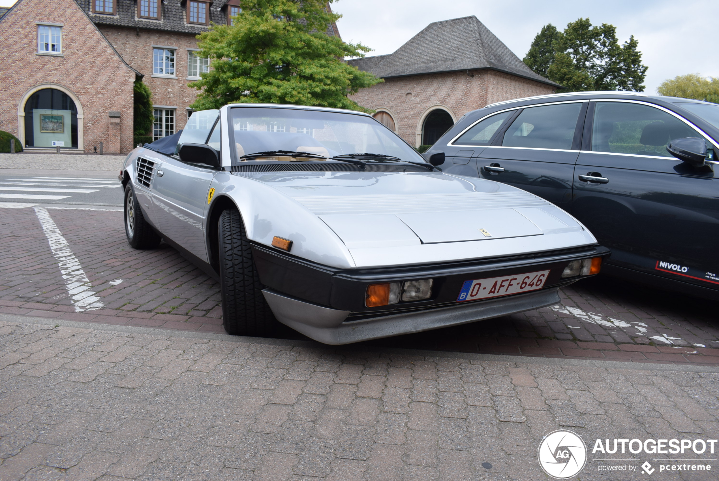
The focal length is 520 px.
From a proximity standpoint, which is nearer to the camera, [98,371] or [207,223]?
[98,371]

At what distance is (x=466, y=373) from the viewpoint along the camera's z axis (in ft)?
8.97

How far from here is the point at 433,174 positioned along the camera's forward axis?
373 centimetres

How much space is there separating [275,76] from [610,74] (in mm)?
33195

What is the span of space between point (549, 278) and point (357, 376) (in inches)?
46.0

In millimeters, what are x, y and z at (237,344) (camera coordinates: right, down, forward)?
(-716, 607, 3033)

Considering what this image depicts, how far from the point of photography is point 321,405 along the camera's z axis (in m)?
2.36

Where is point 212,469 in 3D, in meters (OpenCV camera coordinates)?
(-0.53, 0.83, 1.87)

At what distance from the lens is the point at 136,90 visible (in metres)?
31.7

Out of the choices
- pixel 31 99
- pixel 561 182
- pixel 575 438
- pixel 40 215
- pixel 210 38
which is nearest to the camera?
pixel 575 438

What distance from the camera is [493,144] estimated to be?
4992mm

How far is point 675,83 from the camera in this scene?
5234 cm

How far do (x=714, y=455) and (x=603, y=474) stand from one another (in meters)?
0.51

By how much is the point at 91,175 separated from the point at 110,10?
846 inches

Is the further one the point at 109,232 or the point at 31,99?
the point at 31,99

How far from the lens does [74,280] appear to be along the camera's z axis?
438 cm

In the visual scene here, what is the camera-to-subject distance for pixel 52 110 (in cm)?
3045

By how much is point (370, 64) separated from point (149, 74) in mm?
14762

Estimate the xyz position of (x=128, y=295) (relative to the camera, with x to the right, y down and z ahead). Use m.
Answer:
(-1.78, 0.43, 3.99)

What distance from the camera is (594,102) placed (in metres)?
4.36

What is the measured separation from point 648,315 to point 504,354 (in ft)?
5.20

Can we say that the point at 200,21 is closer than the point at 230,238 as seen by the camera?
No

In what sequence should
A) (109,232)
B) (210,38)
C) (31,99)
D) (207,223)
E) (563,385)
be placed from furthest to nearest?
(31,99) → (210,38) → (109,232) → (207,223) → (563,385)
